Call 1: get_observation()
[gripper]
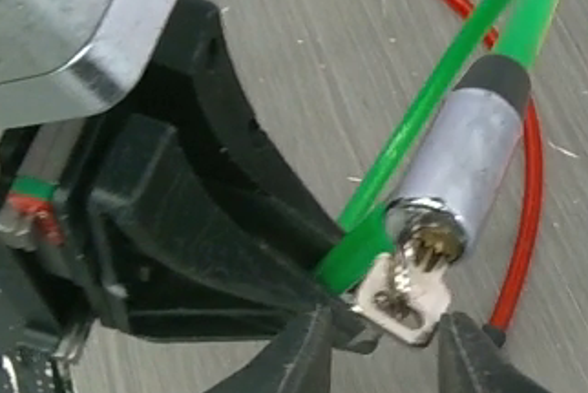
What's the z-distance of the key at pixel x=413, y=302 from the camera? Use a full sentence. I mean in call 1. The depth at the key at pixel x=413, y=302 is 14.7 cm.
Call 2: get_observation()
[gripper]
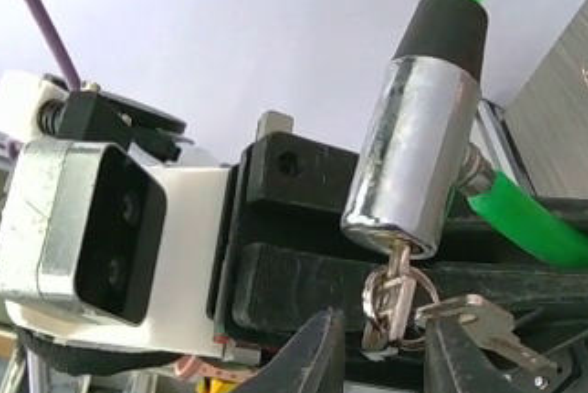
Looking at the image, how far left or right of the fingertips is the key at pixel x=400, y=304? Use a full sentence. The left/right gap between the gripper fingers and the key at pixel x=400, y=304 measures 0.4 cm to the right.
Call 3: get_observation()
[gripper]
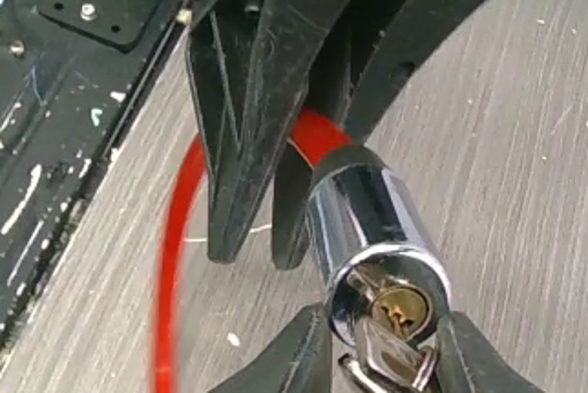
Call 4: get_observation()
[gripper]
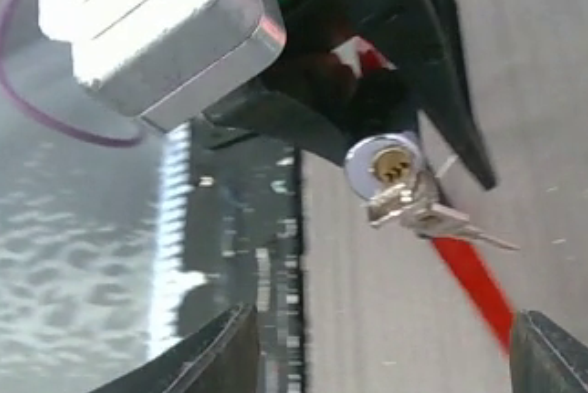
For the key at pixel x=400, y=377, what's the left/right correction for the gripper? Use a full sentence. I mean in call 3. The horizontal offset in the image from the tool tip to the key at pixel x=400, y=377 is 0.3 cm to the right.
